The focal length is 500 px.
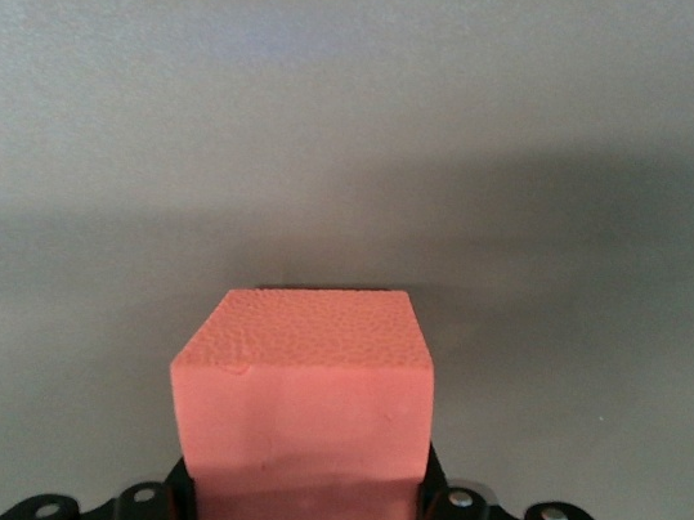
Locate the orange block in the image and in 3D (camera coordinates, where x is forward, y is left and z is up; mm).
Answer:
(303, 425), at (111, 10, -37)

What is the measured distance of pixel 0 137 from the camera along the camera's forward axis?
15.3cm

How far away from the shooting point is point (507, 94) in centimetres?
15.6

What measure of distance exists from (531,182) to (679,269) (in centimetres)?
6.6

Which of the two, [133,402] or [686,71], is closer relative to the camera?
[686,71]

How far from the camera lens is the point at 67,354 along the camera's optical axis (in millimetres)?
175

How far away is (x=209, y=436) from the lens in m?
0.112

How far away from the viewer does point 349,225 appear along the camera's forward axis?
0.163 metres

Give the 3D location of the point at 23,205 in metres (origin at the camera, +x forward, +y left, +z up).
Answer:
(0.159, 0.104, 0.018)

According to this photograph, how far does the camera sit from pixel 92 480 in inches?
7.53

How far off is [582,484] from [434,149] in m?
0.151

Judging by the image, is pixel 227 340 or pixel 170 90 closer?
pixel 227 340

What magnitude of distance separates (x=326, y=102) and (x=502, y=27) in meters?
0.057

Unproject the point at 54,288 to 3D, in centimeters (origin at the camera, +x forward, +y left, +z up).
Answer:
(16.8, 9.9, -1.0)

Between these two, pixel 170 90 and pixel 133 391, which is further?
pixel 133 391

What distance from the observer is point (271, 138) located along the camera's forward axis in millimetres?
154

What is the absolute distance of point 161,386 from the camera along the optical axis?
0.180m

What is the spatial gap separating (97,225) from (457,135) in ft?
0.392
